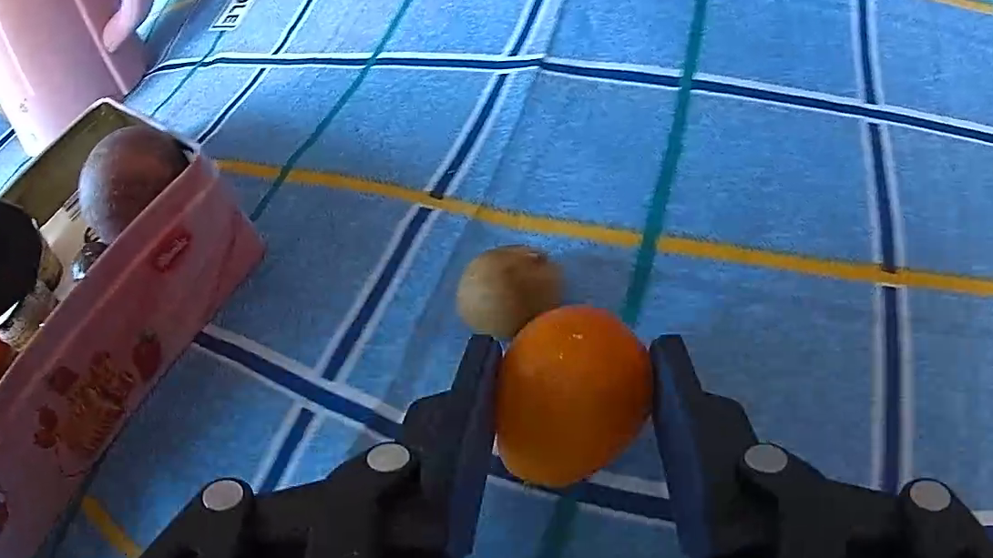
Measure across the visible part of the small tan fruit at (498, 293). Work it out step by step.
True span ≈ 2.9 cm
Edges: (462, 319), (549, 258)
Apparent span = √((549 - 462)² + (319 - 258)²) = 106 px
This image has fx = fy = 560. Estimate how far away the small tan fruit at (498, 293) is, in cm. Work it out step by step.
Depth = focal length × true span / apparent span = 560 × 2.9 / 106 = 15.3 cm
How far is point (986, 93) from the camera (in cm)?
19.5
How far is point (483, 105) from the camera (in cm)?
22.7
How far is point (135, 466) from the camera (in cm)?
12.6
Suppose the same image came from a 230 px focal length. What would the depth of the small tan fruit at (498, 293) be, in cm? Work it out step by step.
Depth = focal length × true span / apparent span = 230 × 2.9 / 106 = 6.3 cm
